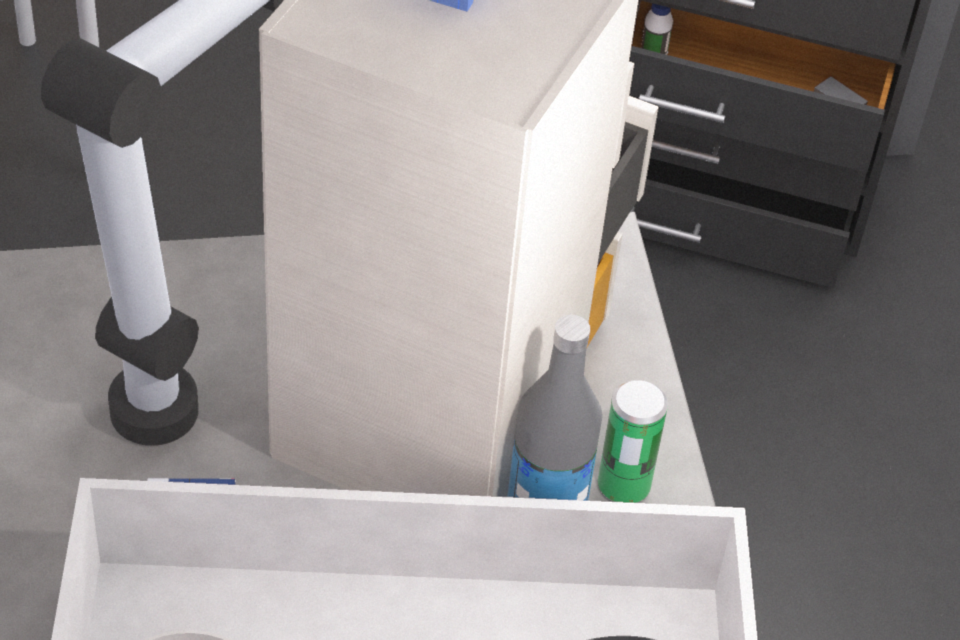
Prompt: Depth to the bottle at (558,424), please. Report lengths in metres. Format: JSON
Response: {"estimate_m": 1.78}

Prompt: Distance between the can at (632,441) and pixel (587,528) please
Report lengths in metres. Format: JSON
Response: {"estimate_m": 0.11}

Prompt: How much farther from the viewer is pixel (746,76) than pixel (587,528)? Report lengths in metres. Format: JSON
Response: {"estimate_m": 1.16}

